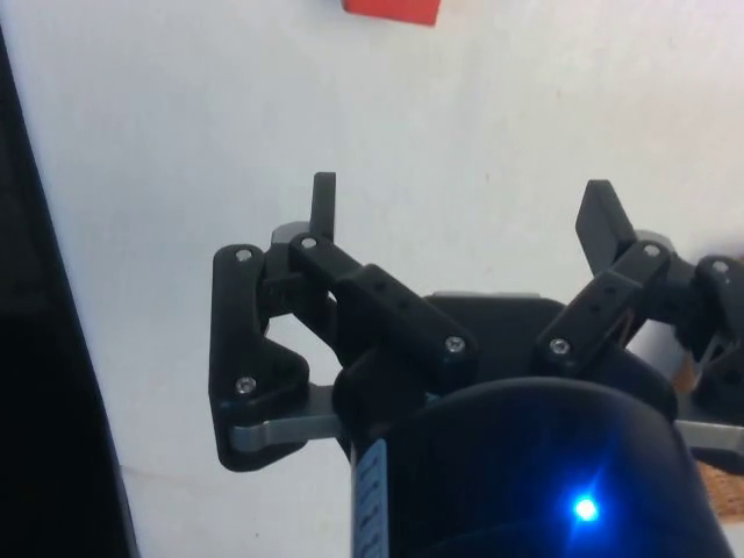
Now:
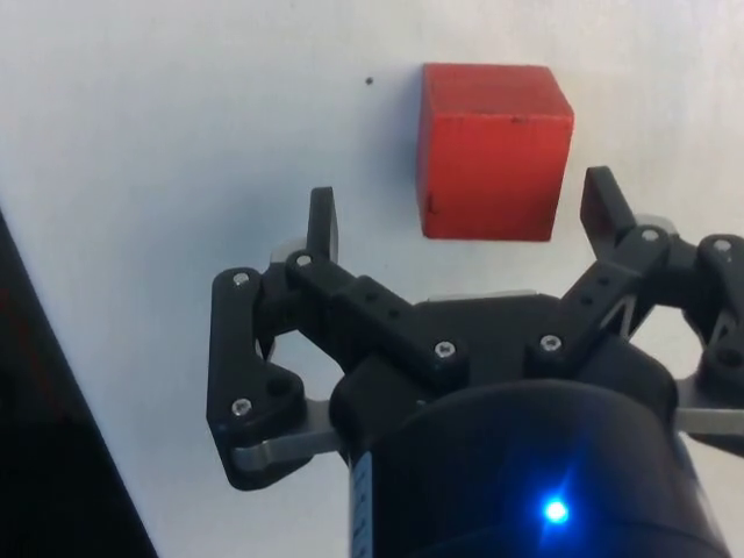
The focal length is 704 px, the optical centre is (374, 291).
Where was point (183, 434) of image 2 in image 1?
[122, 204]
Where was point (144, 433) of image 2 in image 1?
[88, 200]
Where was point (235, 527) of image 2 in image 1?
[157, 303]
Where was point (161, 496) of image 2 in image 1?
[94, 267]
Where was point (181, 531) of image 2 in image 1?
[109, 305]
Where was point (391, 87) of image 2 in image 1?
out of view
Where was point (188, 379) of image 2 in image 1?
[133, 150]
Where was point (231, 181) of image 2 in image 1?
out of view
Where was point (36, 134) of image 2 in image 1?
out of view
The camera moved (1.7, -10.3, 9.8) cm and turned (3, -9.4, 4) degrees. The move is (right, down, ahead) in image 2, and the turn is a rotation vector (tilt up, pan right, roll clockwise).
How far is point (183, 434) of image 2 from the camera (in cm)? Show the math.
In image 1: (122, 204)
Lens distortion: small
With the camera's turn undone = (122, 204) rotated by (-3, 9.4, -4) degrees = (243, 257)
Disparity in y = 257 - 434 = -177 px
Pixels from centre = 257 - 291 = -34 px
Depth = (focal length * move down - pixels from centre * move ahead) / disparity = (704 * (-10.3) - (-34) * 9.8) / (-177) = (-7251.2 - (-333.2)) / (-177) = -6918 / (-177) = 39.1 cm
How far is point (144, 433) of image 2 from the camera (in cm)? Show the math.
In image 1: (88, 200)
Lens distortion: small
With the camera's turn undone = (88, 200) rotated by (-3, 9.4, -4) degrees = (212, 256)
Disparity in y = 256 - 433 = -177 px
Pixels from centre = 256 - 291 = -35 px
Depth = (focal length * move down - pixels from centre * move ahead) / disparity = (704 * (-10.3) - (-35) * 9.8) / (-177) = (-7251.2 - (-343)) / (-177) = -6908.2 / (-177) = 39.0 cm
